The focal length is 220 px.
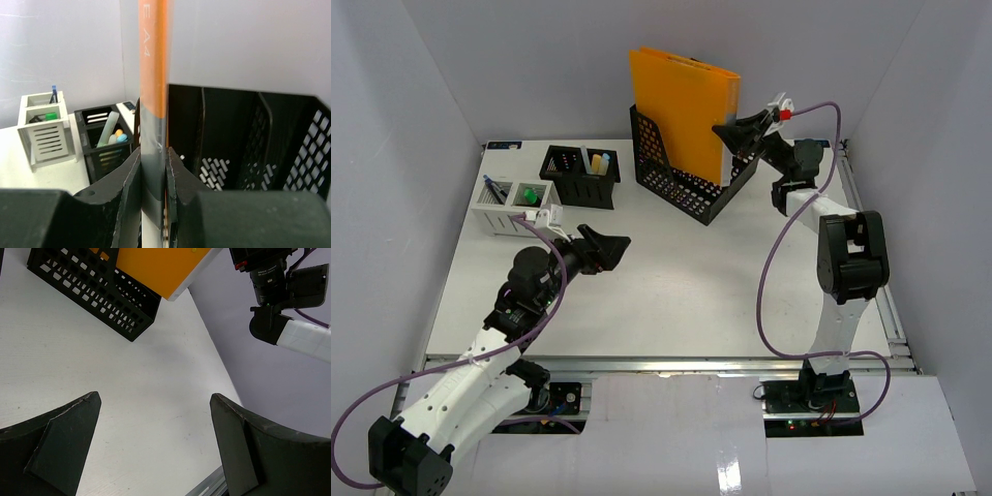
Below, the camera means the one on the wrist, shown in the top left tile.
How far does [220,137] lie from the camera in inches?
14.74

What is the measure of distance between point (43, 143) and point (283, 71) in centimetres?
53.0

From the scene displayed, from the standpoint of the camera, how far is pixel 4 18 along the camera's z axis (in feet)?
2.045

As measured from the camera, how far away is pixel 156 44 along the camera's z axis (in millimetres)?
89

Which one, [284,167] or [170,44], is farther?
[170,44]

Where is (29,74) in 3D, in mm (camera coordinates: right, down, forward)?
(-439, -160, 717)

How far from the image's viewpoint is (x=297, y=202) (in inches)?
1.28

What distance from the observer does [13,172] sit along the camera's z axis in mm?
547

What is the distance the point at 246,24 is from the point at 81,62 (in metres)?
0.589

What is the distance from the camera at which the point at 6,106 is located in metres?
0.722

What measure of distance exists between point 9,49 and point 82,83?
0.236m

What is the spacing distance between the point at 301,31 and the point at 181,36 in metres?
0.289

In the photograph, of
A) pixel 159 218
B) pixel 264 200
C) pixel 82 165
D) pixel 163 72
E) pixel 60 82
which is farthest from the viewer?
pixel 60 82

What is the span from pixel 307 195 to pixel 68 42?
0.827 m

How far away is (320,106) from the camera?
0.309 m

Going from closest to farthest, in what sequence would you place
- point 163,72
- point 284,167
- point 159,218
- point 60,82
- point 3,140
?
point 163,72 → point 159,218 → point 284,167 → point 3,140 → point 60,82

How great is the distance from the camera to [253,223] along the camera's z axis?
0.100ft

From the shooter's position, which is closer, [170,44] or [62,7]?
[170,44]

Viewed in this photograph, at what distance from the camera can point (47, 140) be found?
53.4 cm

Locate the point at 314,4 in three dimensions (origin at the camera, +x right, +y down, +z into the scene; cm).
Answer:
(19.7, -15.8, 29.6)

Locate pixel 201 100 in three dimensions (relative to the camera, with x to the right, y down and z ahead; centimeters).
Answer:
(5.2, -3.4, 32.7)

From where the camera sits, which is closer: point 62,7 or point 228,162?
point 228,162

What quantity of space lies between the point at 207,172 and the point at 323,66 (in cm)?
24.4
